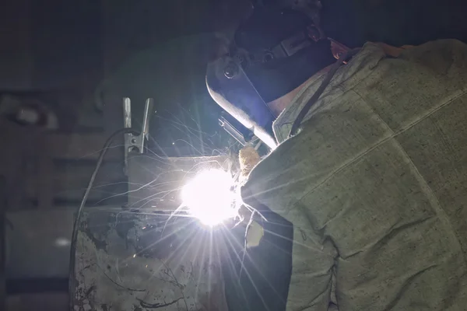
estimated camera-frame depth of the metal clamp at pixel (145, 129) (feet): 4.4
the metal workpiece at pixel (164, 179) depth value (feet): 4.3
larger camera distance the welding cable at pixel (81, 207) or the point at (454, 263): welding cable at pixel (81, 207)
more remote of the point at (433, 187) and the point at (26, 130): point at (26, 130)
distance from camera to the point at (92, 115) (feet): 4.7
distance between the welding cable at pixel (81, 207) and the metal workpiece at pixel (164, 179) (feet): 0.7
